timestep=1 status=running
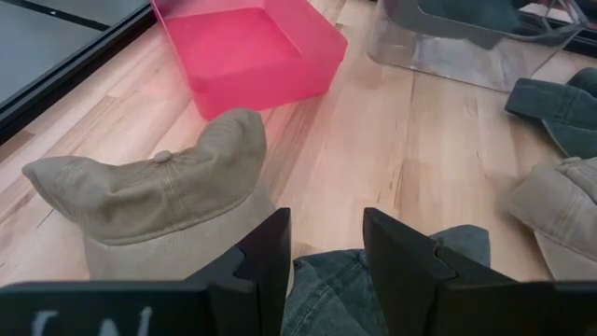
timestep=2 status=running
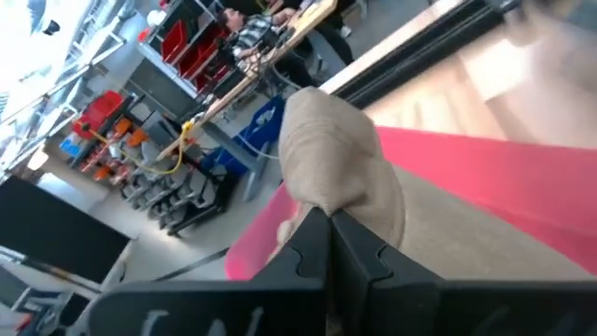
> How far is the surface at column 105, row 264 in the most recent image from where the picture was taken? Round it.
The depth is 378 centimetres.
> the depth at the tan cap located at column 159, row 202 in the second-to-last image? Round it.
That's 20 centimetres.
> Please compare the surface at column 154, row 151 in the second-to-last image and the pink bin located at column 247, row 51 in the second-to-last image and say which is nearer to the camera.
The closer one is the surface at column 154, row 151 in the second-to-last image.
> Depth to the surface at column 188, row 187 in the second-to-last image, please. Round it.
Approximately 21 centimetres.
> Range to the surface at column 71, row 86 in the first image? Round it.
Its depth is about 35 centimetres.
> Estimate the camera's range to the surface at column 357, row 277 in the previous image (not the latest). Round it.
About 24 centimetres.
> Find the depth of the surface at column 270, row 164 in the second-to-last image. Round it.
About 32 centimetres.
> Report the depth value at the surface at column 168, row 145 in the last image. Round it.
Approximately 243 centimetres.
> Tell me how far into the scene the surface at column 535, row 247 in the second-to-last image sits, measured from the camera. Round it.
Close to 29 centimetres.
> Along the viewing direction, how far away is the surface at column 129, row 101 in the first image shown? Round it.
Estimated at 35 centimetres.
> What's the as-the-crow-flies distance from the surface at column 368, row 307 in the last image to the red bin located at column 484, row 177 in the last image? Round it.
~18 centimetres
